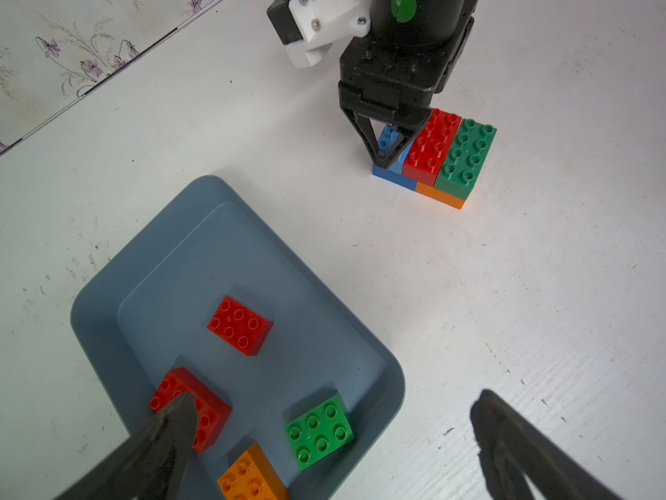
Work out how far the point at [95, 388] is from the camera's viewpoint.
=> 0.284 meters.
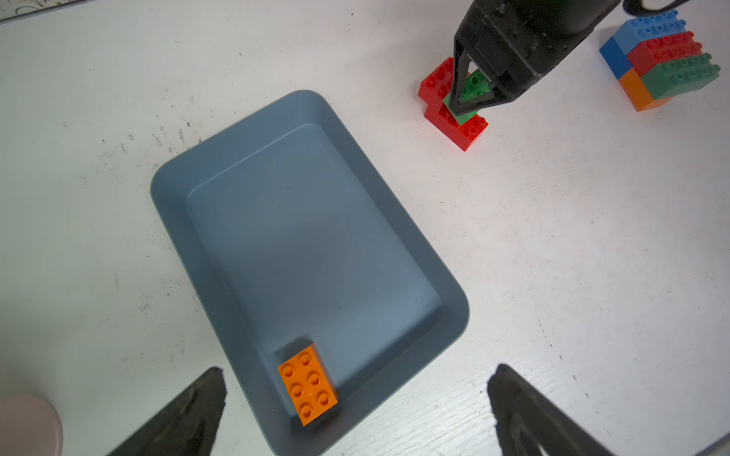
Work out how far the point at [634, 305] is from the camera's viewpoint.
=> 0.273 meters.
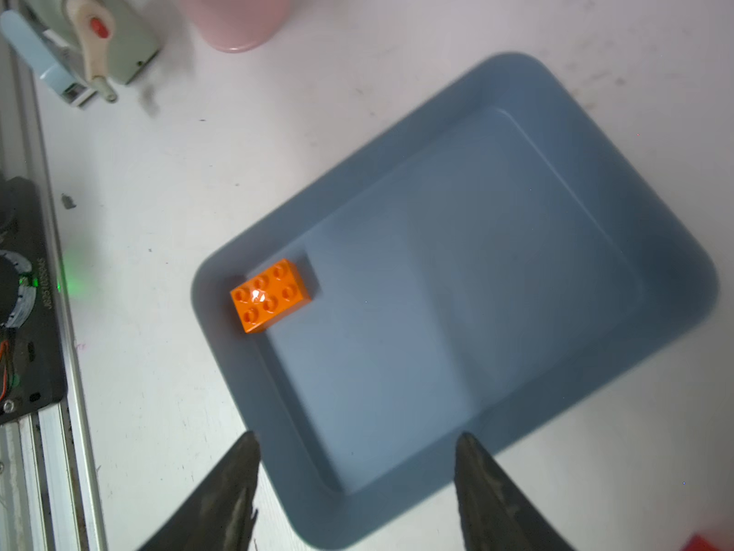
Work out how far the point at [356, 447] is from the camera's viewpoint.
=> 0.214 meters.
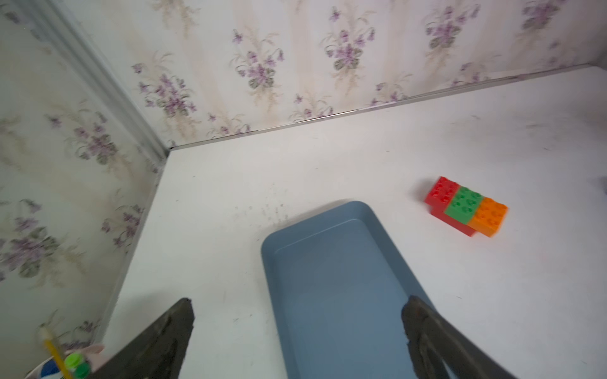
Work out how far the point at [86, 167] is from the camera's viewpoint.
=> 0.414 meters.
